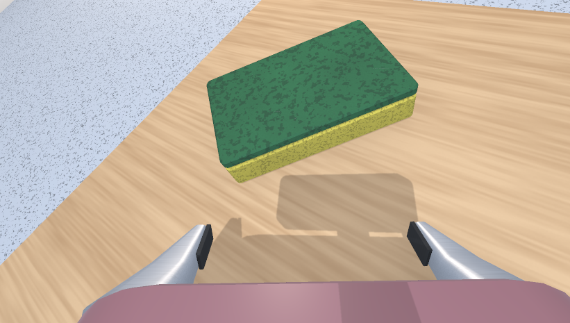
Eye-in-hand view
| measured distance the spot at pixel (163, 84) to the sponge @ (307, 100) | 0.15 meters |
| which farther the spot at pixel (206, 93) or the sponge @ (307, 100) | the spot at pixel (206, 93) |
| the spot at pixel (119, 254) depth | 0.16 meters |
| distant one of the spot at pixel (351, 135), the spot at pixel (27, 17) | the spot at pixel (27, 17) |
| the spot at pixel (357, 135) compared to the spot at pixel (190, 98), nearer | the spot at pixel (357, 135) |
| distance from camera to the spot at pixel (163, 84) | 0.24 meters |
